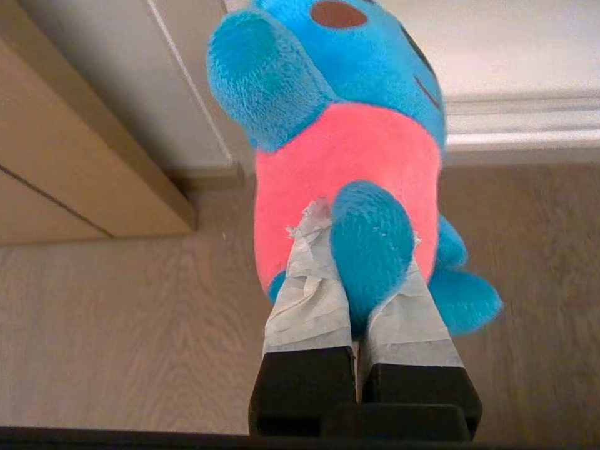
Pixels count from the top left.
Question: In this image, which is closer: the teal-blue bear at (x=344, y=157) or the point at (x=38, y=69)?
Answer: the teal-blue bear at (x=344, y=157)

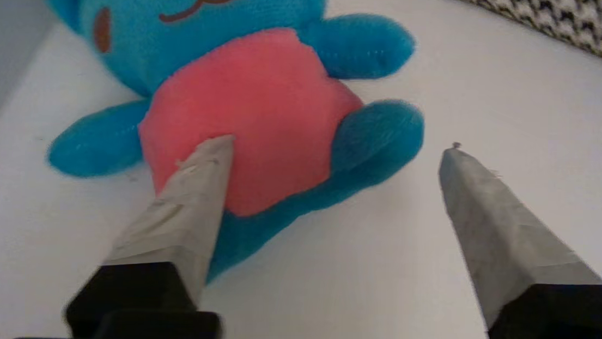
Question: In this image, which is closer: the point at (x=435, y=258) or the point at (x=76, y=158)?
Answer: the point at (x=76, y=158)

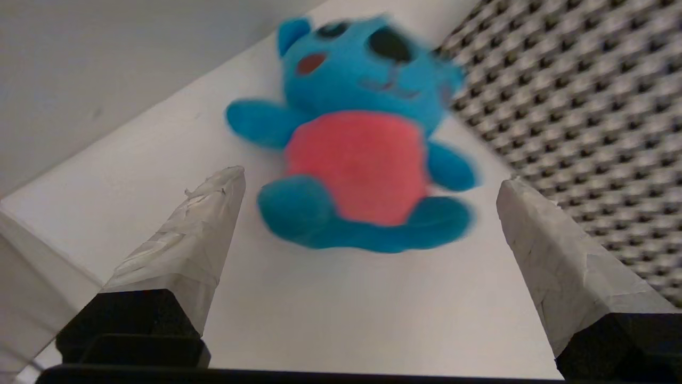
Question: In this image, which is closer: the houndstooth pillow at (x=585, y=117) or the teal bear at (x=363, y=149)?
Answer: the teal bear

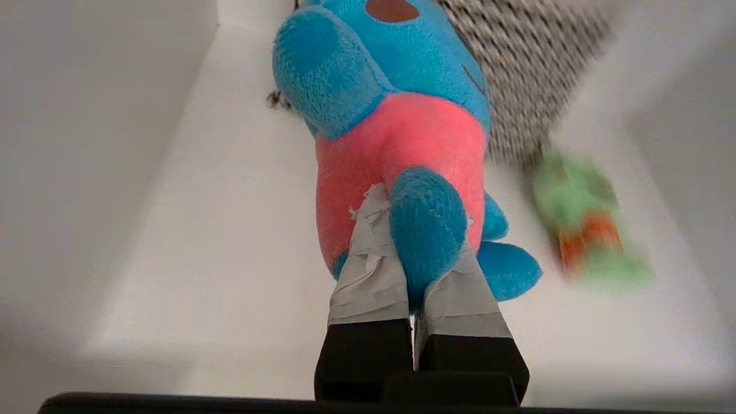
Question: In this image, which is closer: the point at (x=576, y=66) or the teal-blue plush bear at (x=397, y=138)?
Answer: the teal-blue plush bear at (x=397, y=138)

